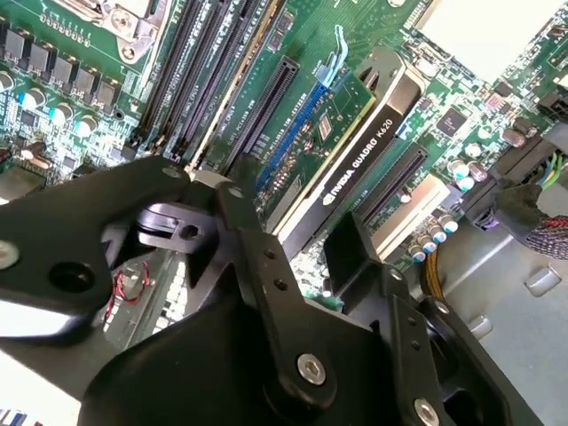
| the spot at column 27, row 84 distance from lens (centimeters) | 17.1 |
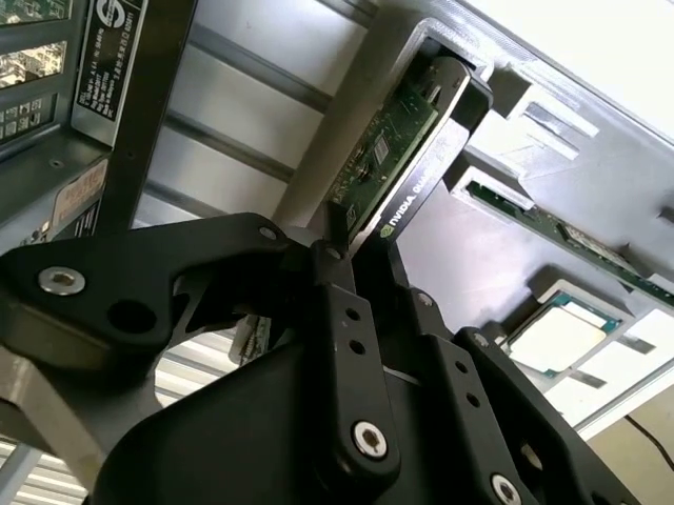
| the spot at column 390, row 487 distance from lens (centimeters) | 6.1 |
